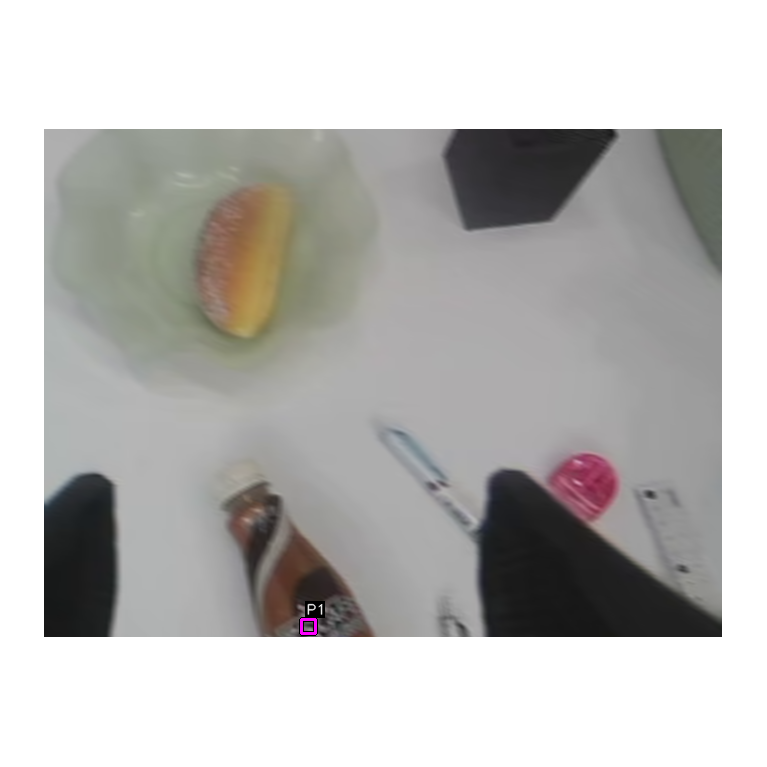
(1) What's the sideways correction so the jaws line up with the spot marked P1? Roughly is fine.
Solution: Right by 9mm
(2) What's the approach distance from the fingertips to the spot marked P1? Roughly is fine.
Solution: 260mm
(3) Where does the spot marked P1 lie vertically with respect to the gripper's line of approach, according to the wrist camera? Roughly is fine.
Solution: Down by 249mm
